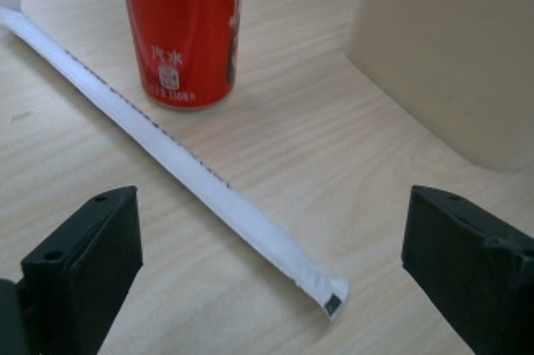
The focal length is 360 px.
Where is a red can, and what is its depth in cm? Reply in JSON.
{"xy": [184, 15], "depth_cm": 15.8}
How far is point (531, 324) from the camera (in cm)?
6.7
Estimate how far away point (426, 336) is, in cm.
14.6
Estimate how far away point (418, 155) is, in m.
0.202
